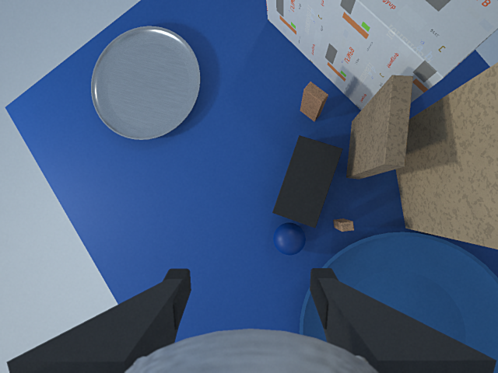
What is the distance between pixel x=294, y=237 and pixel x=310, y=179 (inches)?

2.9

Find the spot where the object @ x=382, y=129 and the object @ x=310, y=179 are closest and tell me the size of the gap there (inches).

0.7

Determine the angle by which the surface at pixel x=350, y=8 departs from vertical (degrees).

0

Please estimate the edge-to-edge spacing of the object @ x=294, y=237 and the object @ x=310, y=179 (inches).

0.2

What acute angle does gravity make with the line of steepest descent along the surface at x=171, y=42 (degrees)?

70

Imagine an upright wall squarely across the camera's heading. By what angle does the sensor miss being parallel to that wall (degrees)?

82

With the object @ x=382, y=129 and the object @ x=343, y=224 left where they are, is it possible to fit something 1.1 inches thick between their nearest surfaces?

yep

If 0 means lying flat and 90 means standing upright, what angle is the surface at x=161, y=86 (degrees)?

0

